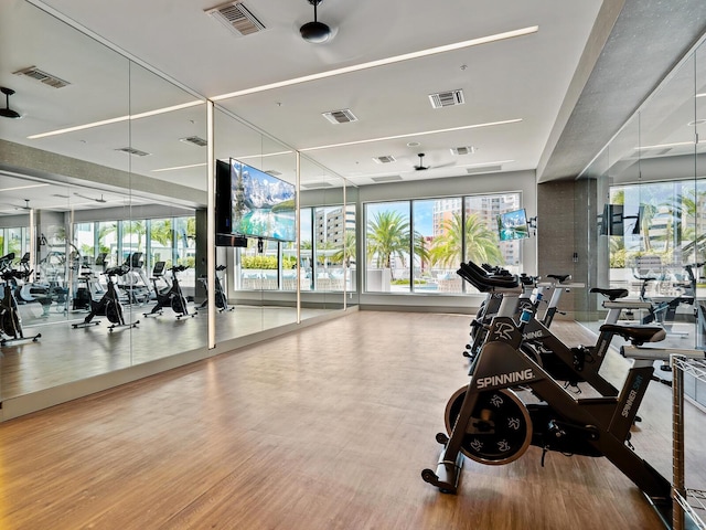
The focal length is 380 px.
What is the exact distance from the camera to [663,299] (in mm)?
3975

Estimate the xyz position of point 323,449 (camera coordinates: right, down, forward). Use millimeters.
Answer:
(-198, 1252, 2574)

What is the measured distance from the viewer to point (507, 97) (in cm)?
520

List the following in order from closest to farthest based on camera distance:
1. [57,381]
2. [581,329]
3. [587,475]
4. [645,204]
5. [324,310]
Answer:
[587,475], [57,381], [645,204], [581,329], [324,310]

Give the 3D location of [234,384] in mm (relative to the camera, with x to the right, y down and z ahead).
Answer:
(-1246, 1258, 3994)

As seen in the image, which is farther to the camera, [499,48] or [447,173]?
[447,173]

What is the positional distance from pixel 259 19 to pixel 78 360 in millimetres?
3700

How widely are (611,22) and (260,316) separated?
5.74 meters

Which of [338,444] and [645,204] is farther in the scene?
[645,204]

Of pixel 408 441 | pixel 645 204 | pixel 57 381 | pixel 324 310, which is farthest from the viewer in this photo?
pixel 324 310

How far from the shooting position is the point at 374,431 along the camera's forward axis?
2.86 metres

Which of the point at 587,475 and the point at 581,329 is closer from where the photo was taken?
the point at 587,475

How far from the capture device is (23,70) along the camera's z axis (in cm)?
356

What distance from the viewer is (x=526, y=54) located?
13.5 ft

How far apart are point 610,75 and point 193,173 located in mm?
5040

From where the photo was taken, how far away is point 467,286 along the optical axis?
32.7 feet

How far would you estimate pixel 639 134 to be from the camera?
183 inches

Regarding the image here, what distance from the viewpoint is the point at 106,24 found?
355 cm

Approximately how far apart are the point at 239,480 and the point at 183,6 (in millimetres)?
3755

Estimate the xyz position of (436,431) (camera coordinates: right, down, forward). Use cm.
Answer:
(62, 124, 285)

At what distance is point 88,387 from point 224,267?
229 cm

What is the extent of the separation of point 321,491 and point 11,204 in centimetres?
354

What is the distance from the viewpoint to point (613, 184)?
18.4ft
